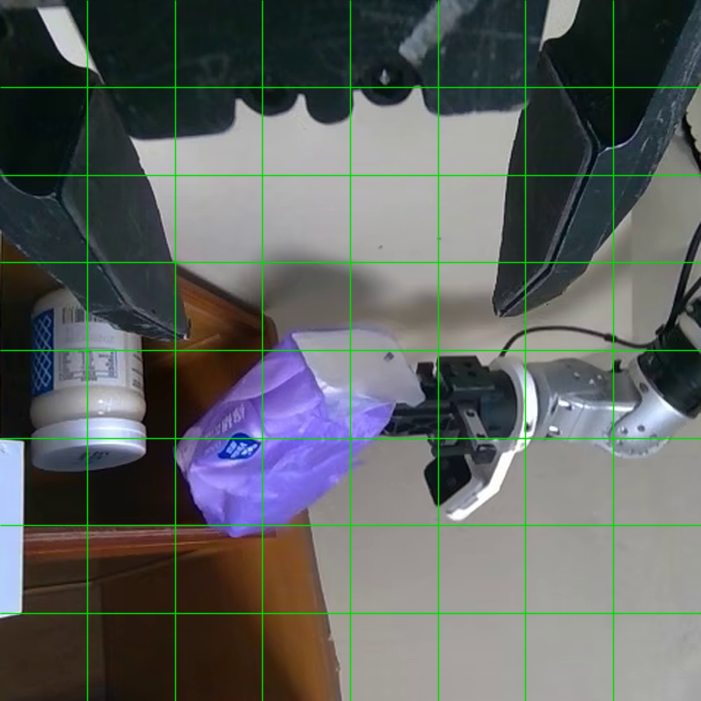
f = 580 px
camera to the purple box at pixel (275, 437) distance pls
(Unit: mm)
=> approximately 308 mm
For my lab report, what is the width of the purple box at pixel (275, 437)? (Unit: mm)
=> approximately 84 mm
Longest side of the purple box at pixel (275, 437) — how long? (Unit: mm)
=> approximately 153 mm
